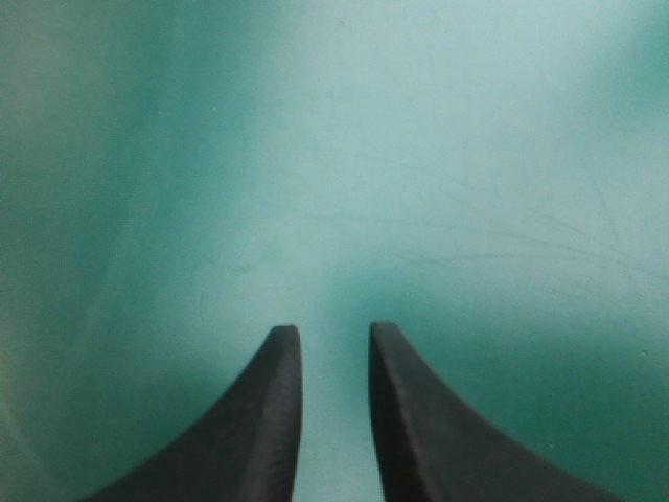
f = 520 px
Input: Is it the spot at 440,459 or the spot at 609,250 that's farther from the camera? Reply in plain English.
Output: The spot at 609,250.
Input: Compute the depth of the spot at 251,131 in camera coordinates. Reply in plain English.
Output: About 8.1 inches from the camera.
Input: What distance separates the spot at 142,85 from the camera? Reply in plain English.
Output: I'd say 7.8 inches.
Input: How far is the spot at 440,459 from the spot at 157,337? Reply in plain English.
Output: 5.1 inches
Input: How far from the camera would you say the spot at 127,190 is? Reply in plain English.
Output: Looks like 7.3 inches.
